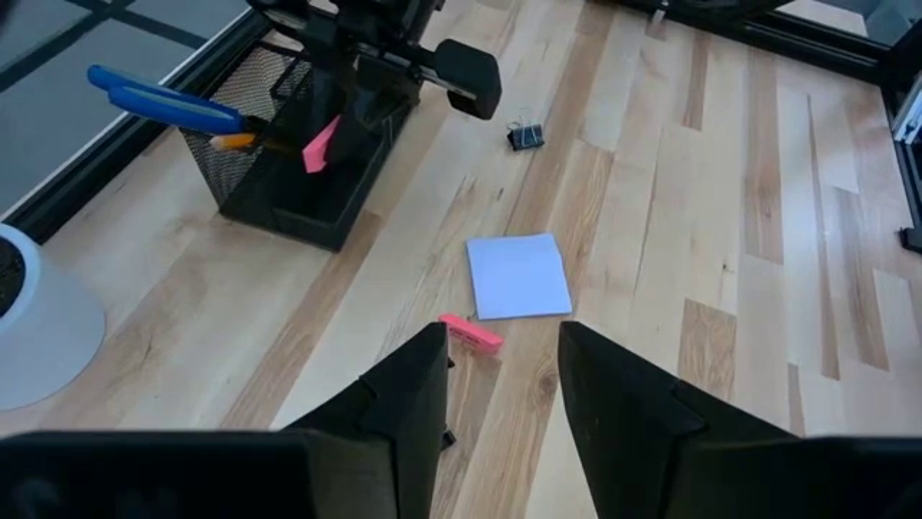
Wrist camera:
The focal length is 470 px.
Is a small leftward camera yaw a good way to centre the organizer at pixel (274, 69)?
Yes.
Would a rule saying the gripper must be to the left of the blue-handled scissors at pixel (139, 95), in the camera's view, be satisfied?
No.
